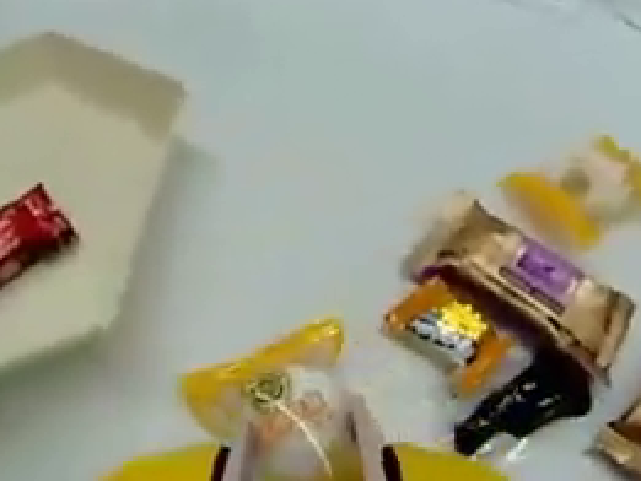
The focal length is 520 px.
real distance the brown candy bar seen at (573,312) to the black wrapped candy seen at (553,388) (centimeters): 2.8
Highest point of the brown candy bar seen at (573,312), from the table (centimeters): 1.9
